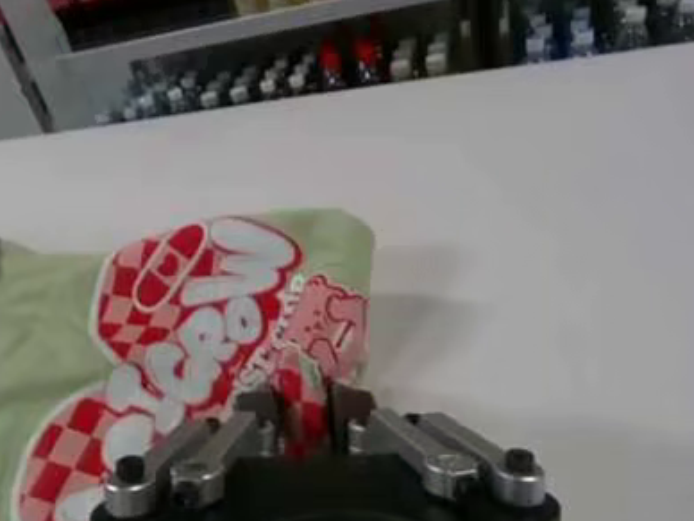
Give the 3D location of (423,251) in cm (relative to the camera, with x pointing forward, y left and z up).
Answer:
(31.7, -3.9, 0.5)

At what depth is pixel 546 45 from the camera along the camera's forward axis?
1.186m

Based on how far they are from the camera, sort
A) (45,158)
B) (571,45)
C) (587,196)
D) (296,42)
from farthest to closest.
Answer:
(296,42)
(571,45)
(45,158)
(587,196)

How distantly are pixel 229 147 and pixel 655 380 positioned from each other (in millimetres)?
343

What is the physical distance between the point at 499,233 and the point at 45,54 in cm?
135.8

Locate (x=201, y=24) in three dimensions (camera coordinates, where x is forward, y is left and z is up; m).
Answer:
(1.220, 0.305, 0.491)

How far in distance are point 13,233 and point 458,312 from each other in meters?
0.348

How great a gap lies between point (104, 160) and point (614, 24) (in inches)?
40.08

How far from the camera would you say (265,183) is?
408 mm

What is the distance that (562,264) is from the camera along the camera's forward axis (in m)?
0.289

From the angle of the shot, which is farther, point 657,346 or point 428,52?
point 428,52

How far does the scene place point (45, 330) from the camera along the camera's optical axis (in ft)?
0.989

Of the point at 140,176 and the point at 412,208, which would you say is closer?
the point at 412,208

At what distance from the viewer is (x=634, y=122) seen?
37.6 cm

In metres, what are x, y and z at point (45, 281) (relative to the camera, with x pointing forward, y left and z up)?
(0.340, 0.181, -0.013)

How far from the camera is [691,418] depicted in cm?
21.2

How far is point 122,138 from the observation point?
53.9cm

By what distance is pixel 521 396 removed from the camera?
0.232 m

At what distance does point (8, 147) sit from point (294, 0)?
2.457 feet

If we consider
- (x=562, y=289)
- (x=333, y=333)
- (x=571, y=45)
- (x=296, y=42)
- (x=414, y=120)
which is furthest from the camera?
(x=296, y=42)

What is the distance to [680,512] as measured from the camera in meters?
0.188

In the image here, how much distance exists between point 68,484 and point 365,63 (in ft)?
3.753
